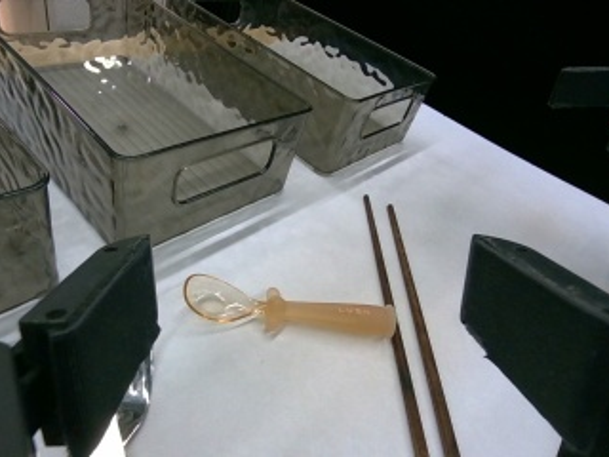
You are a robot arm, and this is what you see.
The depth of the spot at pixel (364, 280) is 29 cm.
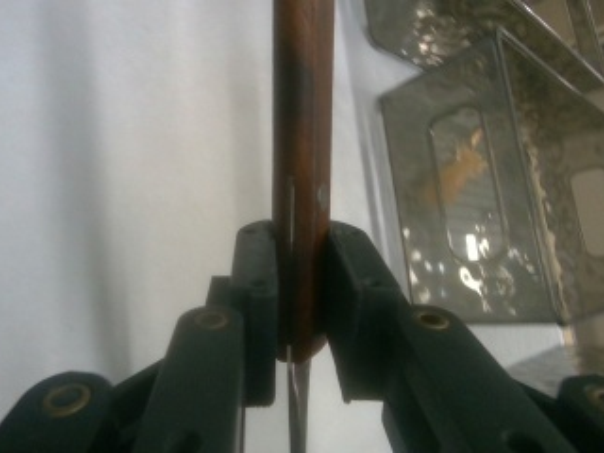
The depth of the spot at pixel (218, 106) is 18 cm.
